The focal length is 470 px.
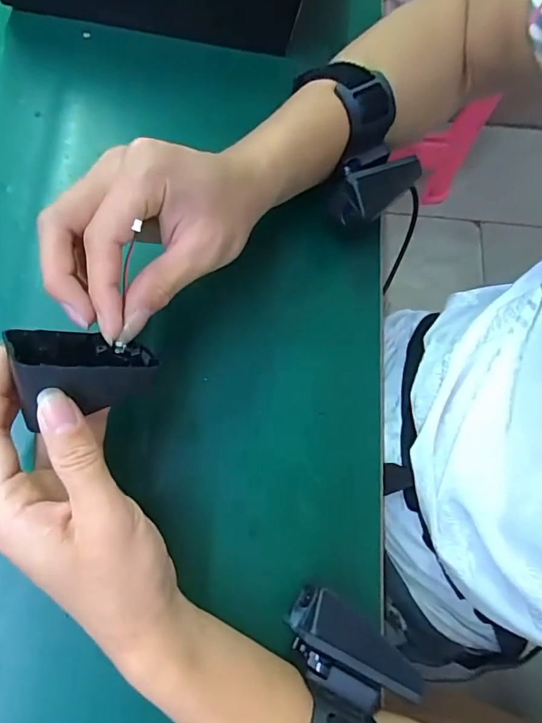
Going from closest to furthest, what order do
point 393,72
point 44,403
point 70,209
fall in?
point 44,403 → point 70,209 → point 393,72

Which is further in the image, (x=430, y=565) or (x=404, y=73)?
(x=430, y=565)

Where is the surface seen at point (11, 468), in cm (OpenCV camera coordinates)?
(-11.7, 4.8, 18.5)

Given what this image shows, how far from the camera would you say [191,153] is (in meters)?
0.234

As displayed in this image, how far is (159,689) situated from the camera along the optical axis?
18.6cm

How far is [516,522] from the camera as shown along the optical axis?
348 millimetres

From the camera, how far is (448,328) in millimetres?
442

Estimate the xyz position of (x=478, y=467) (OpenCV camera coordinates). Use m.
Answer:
(0.129, 0.075, 0.352)

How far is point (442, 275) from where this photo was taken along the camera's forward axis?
1.377m

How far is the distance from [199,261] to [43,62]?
0.261 metres

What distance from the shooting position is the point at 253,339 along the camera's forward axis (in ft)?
1.092

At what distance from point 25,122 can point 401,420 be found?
0.372m

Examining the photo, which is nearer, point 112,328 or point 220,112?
point 112,328

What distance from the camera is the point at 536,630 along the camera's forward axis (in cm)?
35.3

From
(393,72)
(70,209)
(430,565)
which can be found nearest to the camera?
(70,209)

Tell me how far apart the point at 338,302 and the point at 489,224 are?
1132mm

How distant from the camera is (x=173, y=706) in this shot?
7.35 inches

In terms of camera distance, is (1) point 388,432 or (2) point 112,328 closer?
(2) point 112,328

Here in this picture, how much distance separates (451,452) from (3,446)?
296 millimetres

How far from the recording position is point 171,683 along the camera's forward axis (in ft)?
0.612

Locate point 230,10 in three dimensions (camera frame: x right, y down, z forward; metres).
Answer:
(-0.044, -0.283, 0.408)

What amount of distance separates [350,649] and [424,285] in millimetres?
1231

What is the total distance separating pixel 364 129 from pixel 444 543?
0.286 meters
